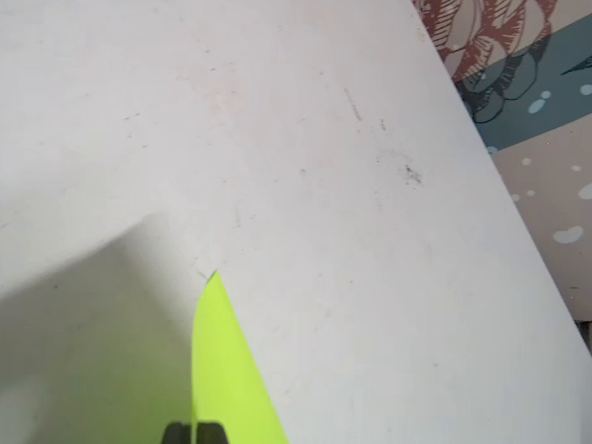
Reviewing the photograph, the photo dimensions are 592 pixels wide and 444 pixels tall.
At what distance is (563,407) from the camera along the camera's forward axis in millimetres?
400

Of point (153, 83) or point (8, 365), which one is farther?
point (153, 83)

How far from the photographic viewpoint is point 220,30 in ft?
0.641

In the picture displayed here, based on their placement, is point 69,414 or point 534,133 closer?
point 69,414

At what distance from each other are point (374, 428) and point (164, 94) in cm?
15.6

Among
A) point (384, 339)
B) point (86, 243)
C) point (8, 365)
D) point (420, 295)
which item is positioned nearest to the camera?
point (8, 365)

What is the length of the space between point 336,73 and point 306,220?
111 millimetres

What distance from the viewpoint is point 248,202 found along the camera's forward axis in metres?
0.176

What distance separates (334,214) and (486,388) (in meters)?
0.155

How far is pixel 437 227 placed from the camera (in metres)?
0.319

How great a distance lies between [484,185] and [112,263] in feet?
1.250

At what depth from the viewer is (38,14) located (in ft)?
0.397

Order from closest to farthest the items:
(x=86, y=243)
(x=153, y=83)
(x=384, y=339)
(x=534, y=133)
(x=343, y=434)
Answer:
(x=86, y=243), (x=153, y=83), (x=343, y=434), (x=384, y=339), (x=534, y=133)

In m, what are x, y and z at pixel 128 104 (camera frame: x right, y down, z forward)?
(-0.058, -0.038, 0.141)

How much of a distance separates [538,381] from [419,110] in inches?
8.18

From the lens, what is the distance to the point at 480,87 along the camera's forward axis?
1.739ft

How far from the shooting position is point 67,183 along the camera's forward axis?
11.5cm

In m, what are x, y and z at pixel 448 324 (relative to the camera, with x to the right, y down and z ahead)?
(0.085, 0.056, 0.286)

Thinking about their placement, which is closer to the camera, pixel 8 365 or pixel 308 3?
pixel 8 365

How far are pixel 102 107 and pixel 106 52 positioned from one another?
2.2cm

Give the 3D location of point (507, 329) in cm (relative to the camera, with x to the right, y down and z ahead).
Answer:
(14.7, 7.1, 36.1)

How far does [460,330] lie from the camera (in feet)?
0.977

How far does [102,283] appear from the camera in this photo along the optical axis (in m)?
0.117
